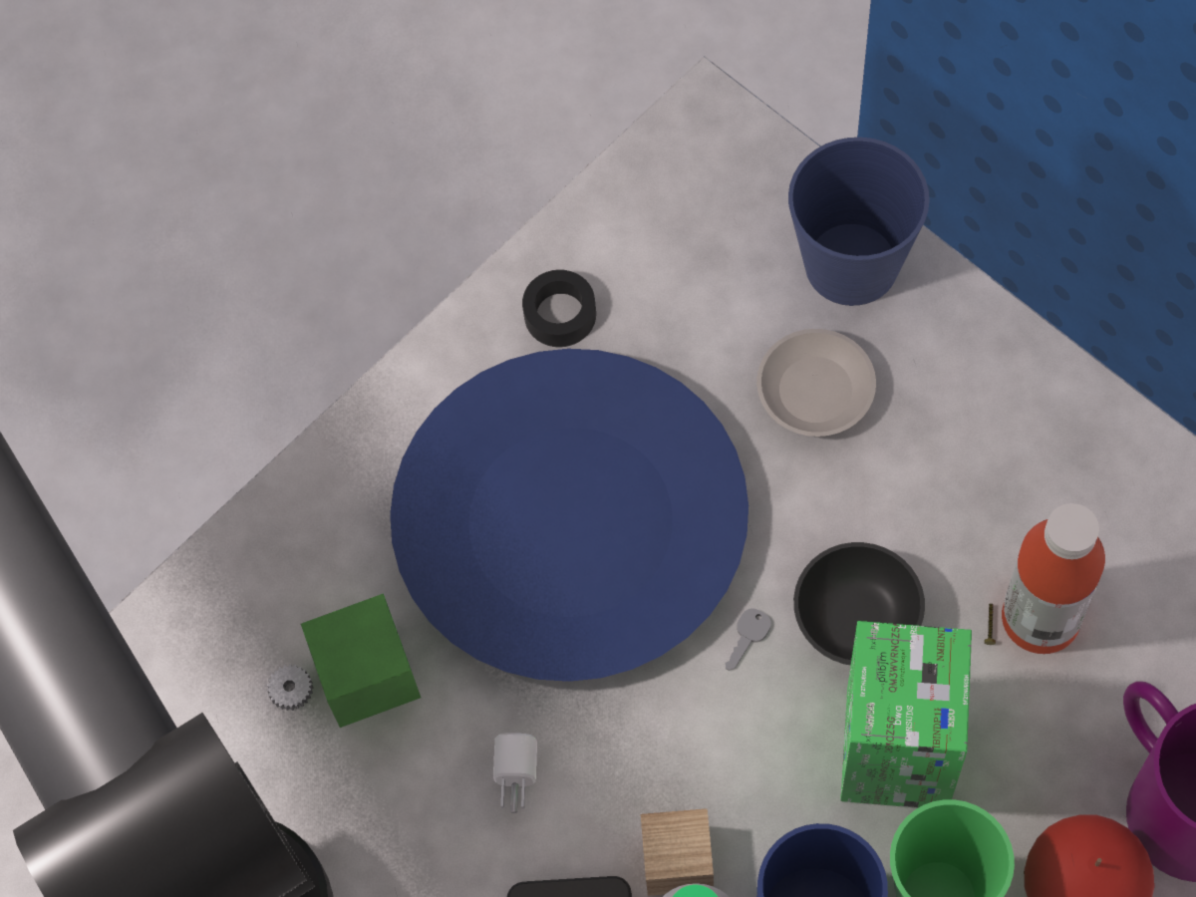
Prompt: The plate at x=569, y=514: how wide? Roughly is fine.
Response: Around 0.2 meters

Prompt: Is the cube at x=360, y=661's width under 0.07 meters?
Response: Yep

Prompt: Give the depth of the plug at x=514, y=764 relative to the camera. Roughly is fine.
Response: Around 1.5 meters

